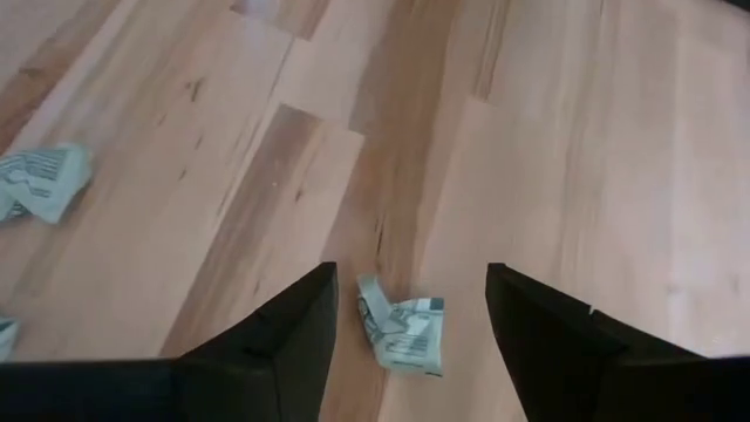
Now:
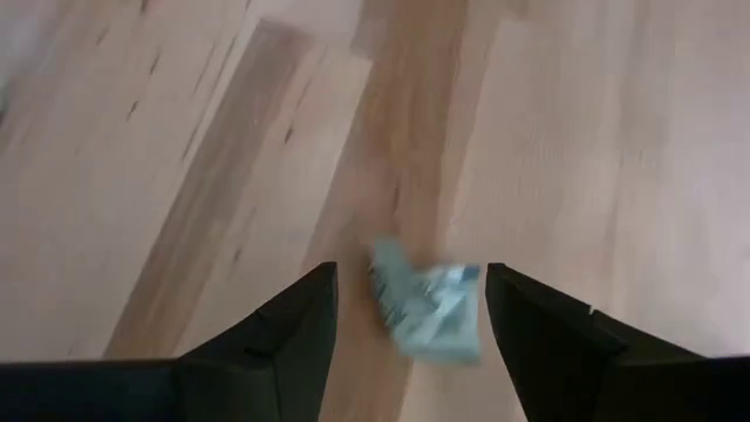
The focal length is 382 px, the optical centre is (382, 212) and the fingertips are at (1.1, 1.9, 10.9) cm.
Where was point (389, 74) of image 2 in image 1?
[378, 145]
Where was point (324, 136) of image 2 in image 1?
[325, 195]
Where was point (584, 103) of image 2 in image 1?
[536, 167]
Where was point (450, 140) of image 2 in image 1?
[425, 197]
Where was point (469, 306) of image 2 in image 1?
[434, 328]
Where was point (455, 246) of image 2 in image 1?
[425, 282]
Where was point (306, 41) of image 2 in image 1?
[314, 121]
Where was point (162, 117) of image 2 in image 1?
[203, 181]
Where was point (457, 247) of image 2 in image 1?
[427, 283]
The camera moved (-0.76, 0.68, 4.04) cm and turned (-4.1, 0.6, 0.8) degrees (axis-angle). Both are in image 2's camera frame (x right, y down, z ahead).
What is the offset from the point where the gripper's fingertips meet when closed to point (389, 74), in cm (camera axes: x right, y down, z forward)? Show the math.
Match in image 1: (378, 145)
Lens distortion: small
With the camera's turn undone = (378, 145) rotated by (4.1, -0.6, -0.8) degrees = (373, 116)
Disparity in y = 116 - 74 = 42 px
Pixels from centre = 116 - 212 = -96 px
Depth = (focal length · move down - pixels from centre · move ahead) / disparity = (382 · 0.68 - (-96) · 4.04) / 42 = (259.76 - (-387.84)) / 42 = 647.6 / 42 = 15.4 cm
Right of the camera = (x - centre x) · depth / focal length = (389 - 382) · 15.4 / 382 = 0.3 cm
Down from the camera = (y - centre y) · depth / focal length = (74 - 212) · 15.4 / 382 = -5.6 cm
From the fingertips = (right, down, depth) - fingertips = (0.3, -5.6, 15.4) - (1.1, 1.9, 10.9) = (-0.8, -7.5, 4.5) cm
Is that point where the fingertips would close? no
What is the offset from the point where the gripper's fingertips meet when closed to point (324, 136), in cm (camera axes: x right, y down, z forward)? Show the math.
Match in image 1: (325, 195)
Lens distortion: small
With the camera's turn undone = (325, 195) rotated by (4.1, -0.6, -0.8) degrees = (320, 168)
Disparity in y = 168 - 136 = 32 px
Pixels from centre = 168 - 212 = -44 px
Depth = (focal length · move down - pixels from centre · move ahead) / disparity = (382 · 0.68 - (-44) · 4.04) / 32 = (259.76 - (-177.76)) / 32 = 437.52 / 32 = 13.7 cm
Right of the camera = (x - centre x) · depth / focal length = (324 - 382) · 13.7 / 382 = -2.1 cm
Down from the camera = (y - centre y) · depth / focal length = (136 - 212) · 13.7 / 382 = -2.7 cm
From the fingertips = (right, down, depth) - fingertips = (-2.1, -2.7, 13.7) - (1.1, 1.9, 10.9) = (-3.2, -4.6, 2.8) cm
Is that point where the fingertips would close? no
